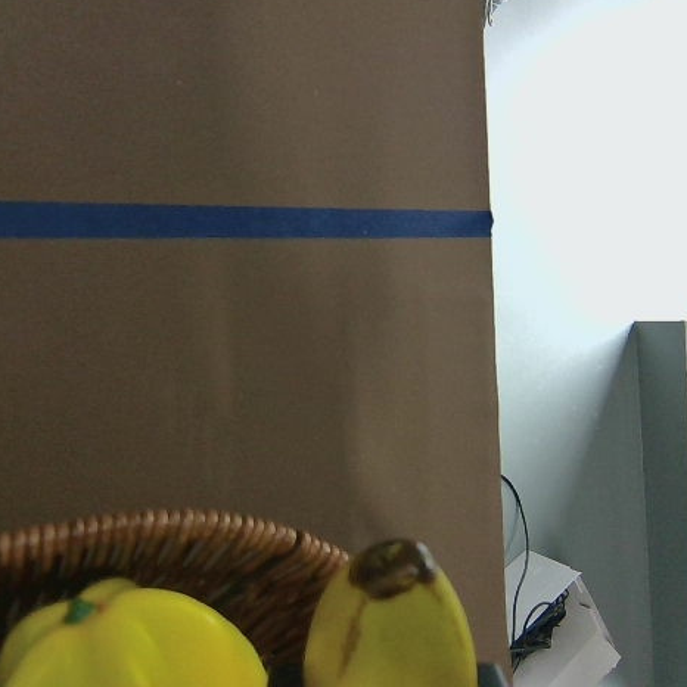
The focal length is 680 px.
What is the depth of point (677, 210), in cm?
136.5
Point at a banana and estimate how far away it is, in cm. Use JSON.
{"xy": [388, 619], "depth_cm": 12.3}
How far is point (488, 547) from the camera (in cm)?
26.2
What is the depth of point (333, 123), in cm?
23.0
